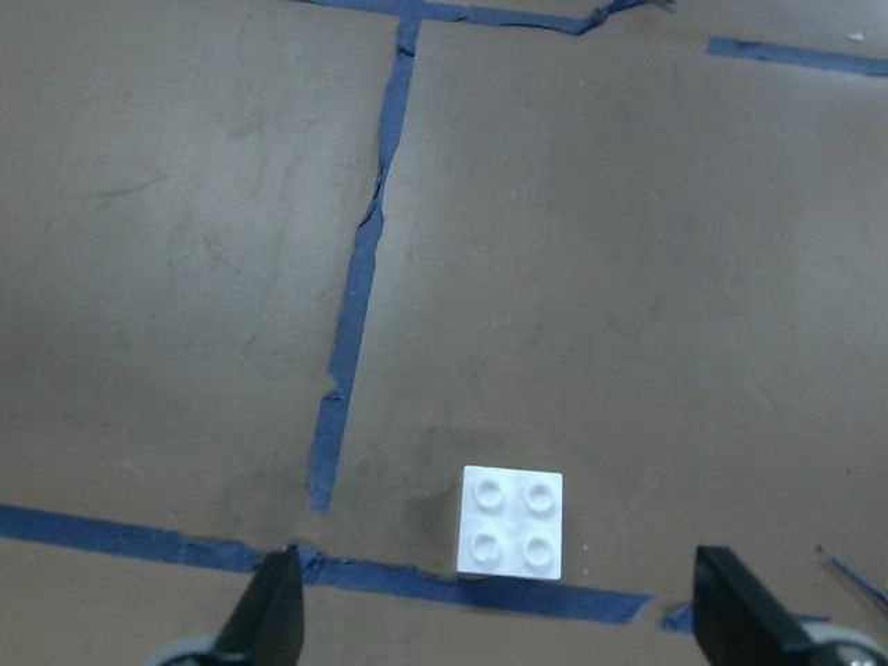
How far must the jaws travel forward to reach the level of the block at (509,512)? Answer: about 4.0 cm
